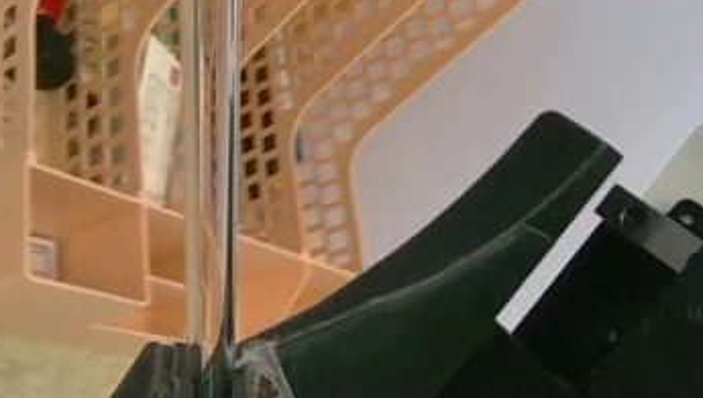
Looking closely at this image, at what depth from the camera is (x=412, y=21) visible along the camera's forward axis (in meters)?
0.70

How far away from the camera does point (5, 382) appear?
1.577 feet

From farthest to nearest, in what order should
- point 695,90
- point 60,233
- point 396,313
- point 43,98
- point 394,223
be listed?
point 394,223
point 695,90
point 43,98
point 60,233
point 396,313

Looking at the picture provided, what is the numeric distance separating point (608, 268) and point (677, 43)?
1.701ft

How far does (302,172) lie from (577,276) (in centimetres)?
53.3

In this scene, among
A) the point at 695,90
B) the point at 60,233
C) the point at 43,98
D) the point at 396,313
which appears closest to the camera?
the point at 396,313

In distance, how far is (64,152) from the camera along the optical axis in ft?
1.80

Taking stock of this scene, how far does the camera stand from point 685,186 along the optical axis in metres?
0.21

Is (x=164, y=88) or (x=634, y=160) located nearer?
(x=164, y=88)

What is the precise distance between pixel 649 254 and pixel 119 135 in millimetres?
391

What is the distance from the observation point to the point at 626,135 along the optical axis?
0.71 m

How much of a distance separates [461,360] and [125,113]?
1.217ft

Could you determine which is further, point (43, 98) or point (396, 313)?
point (43, 98)

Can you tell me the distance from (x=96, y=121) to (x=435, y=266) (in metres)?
0.40

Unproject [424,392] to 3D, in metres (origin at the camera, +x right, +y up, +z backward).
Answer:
(0.017, -0.047, -0.213)

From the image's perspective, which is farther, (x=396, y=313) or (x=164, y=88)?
(x=164, y=88)

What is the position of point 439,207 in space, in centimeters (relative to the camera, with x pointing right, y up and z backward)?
(7.5, -0.7, -79.0)

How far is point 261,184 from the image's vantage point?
0.67m

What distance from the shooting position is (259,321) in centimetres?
64.3

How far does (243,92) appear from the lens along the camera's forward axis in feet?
2.31

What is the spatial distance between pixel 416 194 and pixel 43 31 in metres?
0.37

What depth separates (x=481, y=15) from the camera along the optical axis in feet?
2.23

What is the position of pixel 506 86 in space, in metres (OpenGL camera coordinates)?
(0.126, 0.093, -0.745)
